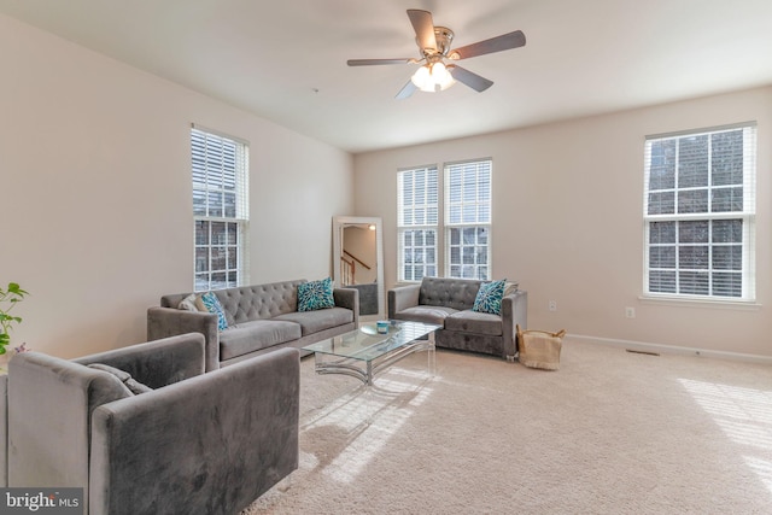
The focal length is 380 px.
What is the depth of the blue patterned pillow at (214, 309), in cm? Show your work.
Opposite edges: (205, 292), (227, 328)
Real size ≈ 40.0 cm
Size in the image = √((227 - 205)² + (328 - 292)²) = 42 px
Distance = focal length · real size / size in the image = 380 · 40.0 / 42 = 361.9 cm
